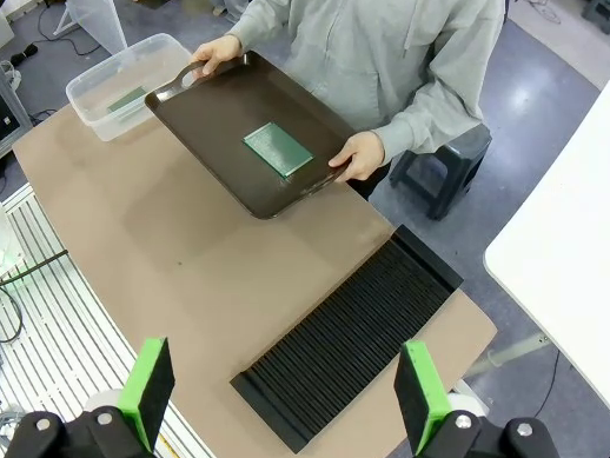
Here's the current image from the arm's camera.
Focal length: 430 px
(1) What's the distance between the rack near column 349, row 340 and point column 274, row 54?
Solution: 81.0 in
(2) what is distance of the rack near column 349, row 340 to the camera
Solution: 31.2 in
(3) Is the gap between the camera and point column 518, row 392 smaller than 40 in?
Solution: nope
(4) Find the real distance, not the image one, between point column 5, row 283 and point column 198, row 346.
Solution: 22.8 in
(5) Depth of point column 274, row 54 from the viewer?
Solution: 94.3 in
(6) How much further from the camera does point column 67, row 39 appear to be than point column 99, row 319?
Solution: 58.0 in
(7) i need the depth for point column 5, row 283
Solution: 35.0 in
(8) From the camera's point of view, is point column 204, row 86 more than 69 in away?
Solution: nope
